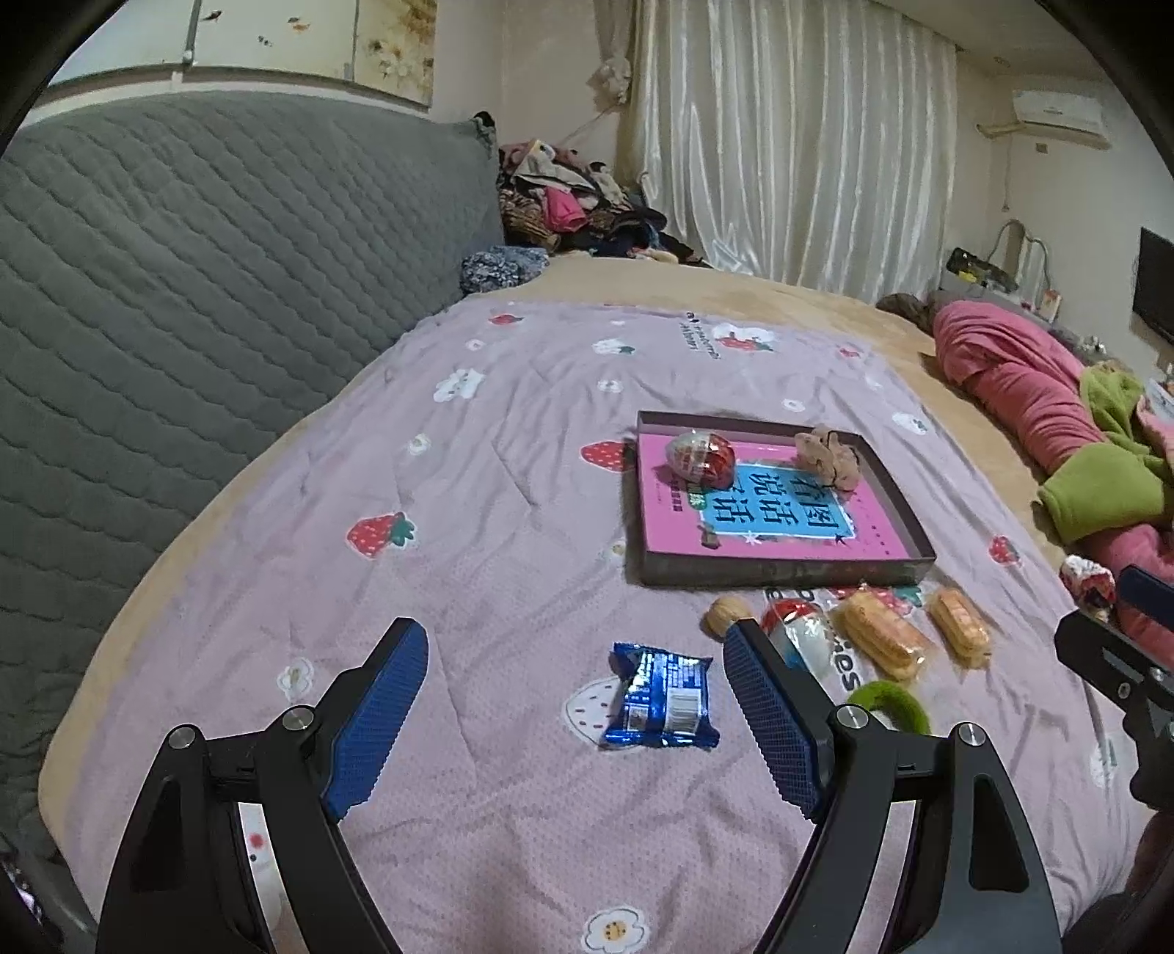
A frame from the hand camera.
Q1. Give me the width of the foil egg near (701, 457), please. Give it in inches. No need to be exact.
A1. I'd estimate 3 inches.

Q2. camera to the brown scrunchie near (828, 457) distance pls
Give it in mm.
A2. Somewhere near 434 millimeters.

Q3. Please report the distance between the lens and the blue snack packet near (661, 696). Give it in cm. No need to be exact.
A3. It's roughly 26 centimeters from the lens.

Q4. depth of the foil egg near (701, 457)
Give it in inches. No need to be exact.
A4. Around 17 inches.

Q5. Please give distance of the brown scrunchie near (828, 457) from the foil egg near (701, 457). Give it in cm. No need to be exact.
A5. Looks like 14 centimeters.

